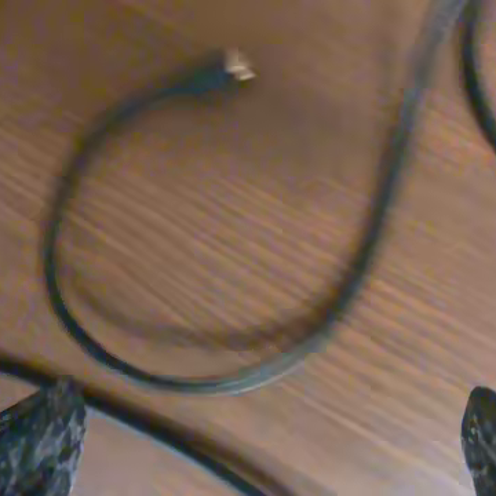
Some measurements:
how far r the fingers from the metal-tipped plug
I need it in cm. 14.1cm
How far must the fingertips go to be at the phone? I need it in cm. I don't see a phone.
